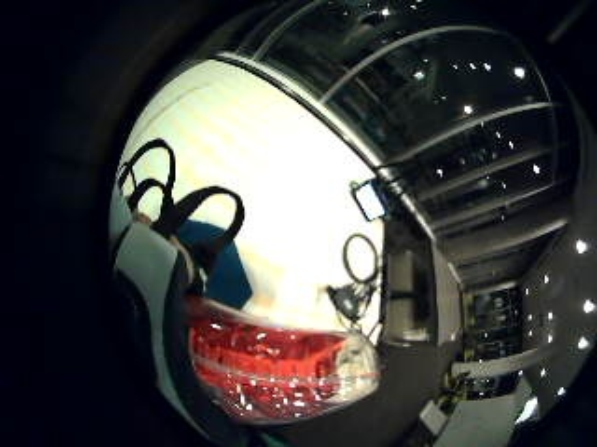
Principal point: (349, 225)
| the spot at column 344, row 220 depth estimate | 454 millimeters |
| 3D distance between the spot at column 258, row 250 and the spot at column 291, row 183 | 191 millimeters |
| the spot at column 258, row 250-the spot at column 291, row 183 closer to camera | the spot at column 258, row 250 |
| the spot at column 269, row 185 camera range | 310 millimeters |
| the spot at column 252, row 243 depth (from camera) | 247 millimeters |
| Distance (the spot at column 252, row 233, the spot at column 252, row 243) | 18 millimeters |
| estimated depth of the spot at column 263, row 231 | 272 millimeters |
